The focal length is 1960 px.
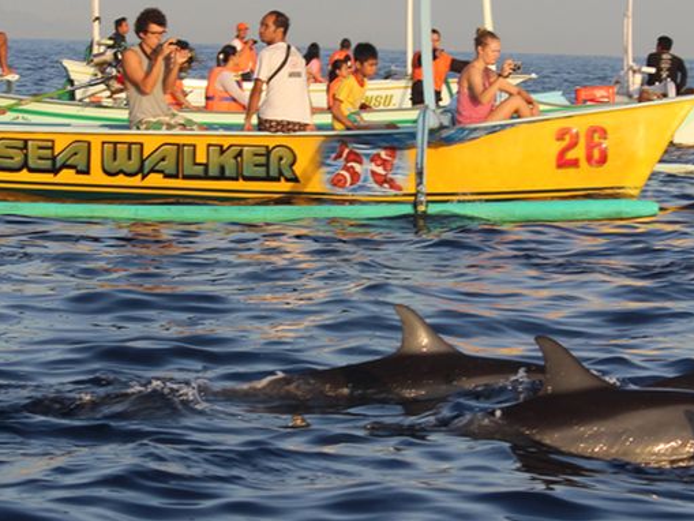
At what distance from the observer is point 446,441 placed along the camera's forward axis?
9.67 meters

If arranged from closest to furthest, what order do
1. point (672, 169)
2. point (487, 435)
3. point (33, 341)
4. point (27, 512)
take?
point (27, 512)
point (487, 435)
point (33, 341)
point (672, 169)

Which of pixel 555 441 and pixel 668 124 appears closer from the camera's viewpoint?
pixel 555 441

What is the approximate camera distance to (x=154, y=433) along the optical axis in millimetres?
9814

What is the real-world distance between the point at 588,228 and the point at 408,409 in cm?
900

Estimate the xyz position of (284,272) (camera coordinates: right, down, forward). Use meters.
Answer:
(-0.51, 0.09, 15.91)

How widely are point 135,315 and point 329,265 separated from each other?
9.67 ft

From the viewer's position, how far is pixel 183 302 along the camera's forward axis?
14.3m

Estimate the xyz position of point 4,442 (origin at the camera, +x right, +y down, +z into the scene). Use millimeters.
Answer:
(-1671, 889, 9560)

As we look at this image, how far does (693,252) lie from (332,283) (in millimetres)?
4155

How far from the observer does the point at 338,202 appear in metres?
19.4

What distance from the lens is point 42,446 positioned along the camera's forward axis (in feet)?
31.2

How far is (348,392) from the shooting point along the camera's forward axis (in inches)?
416

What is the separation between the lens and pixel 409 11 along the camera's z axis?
109 ft

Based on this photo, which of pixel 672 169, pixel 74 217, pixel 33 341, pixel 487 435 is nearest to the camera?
pixel 487 435

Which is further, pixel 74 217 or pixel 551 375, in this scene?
pixel 74 217

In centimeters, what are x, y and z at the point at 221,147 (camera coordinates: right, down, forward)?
(-123, -110, 1923)

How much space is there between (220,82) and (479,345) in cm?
1602

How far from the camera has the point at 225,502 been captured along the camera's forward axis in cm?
850

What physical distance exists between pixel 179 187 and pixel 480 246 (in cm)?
346

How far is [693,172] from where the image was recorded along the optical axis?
87.1 feet

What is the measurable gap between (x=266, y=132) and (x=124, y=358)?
301 inches
